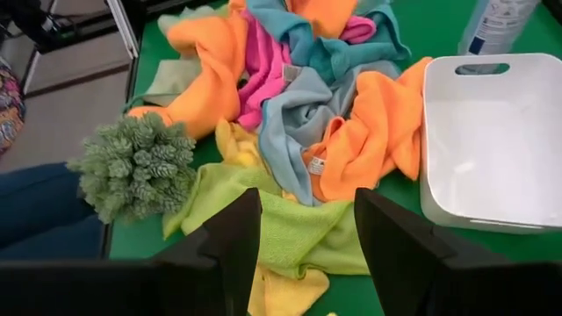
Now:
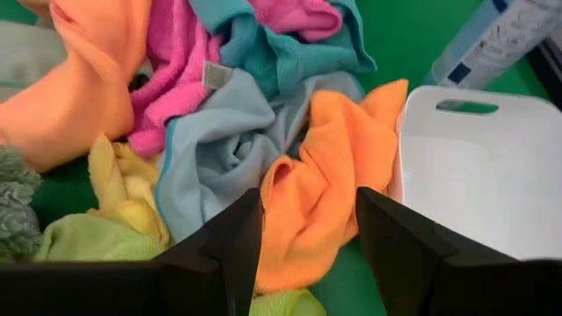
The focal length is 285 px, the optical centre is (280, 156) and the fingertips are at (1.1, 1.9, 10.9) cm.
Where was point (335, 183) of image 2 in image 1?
[375, 130]
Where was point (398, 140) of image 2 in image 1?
[423, 99]
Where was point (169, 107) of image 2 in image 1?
[263, 94]
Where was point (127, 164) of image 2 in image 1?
[238, 134]
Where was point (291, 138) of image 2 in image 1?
[343, 107]
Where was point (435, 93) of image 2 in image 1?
[451, 61]
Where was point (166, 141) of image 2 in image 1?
[262, 114]
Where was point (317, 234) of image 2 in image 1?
[362, 162]
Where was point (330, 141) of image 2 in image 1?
[369, 103]
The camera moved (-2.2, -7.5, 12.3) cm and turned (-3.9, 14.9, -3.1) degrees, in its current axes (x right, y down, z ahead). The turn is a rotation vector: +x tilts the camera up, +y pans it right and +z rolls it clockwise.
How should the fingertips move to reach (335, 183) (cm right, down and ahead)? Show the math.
Match in image 1: (375, 130)
Lens distortion: small
Without the rotation = (375, 130) rotated by (3.9, -14.9, 3.1) degrees = (300, 115)
Shift in y = 115 - 183 = -68 px
Pixels from centre = 115 - 156 = -41 px
Depth = (focal length * move down - pixels from centre * move ahead) / shift = (285 * (-7.5) - (-41) * 12.3) / (-68) = (-2137.5 - (-504.3)) / (-68) = -1633.2 / (-68) = 24.0 cm
Right of the camera = (x - centre x) * depth / focal length = (335 - 280) * 24.0 / 285 = 4.6 cm
Down from the camera = (y - centre y) * depth / focal length = (183 - 156) * 24.0 / 285 = 2.3 cm
Offset = (right, down, depth) - fingertips = (4.6, 2.3, 24.0) - (1.1, 1.9, 10.9) = (3.5, 0.4, 13.1) cm
Is that point where the fingertips would close? no
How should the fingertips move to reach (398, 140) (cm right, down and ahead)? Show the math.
Match in image 1: (423, 99)
Lens distortion: small
Without the rotation = (423, 99) rotated by (3.9, -14.9, 3.1) degrees = (344, 90)
Shift in x = 344 - 398 = -54 px
Pixels from centre = 344 - 280 = 64 px
Depth = (focal length * move right - pixels from centre * move ahead) / shift = (285 * (-2.2) - 64 * 12.3) / (-54) = (-627 - 787.2) / (-54) = -1414.2 / (-54) = 26.2 cm
Right of the camera = (x - centre x) * depth / focal length = (398 - 280) * 26.2 / 285 = 10.8 cm
Down from the camera = (y - centre y) * depth / focal length = (140 - 156) * 26.2 / 285 = -1.5 cm
Offset = (right, down, depth) - fingertips = (10.8, -1.5, 26.2) - (1.1, 1.9, 10.9) = (9.7, -3.4, 15.3) cm
Is that point where the fingertips would close? no
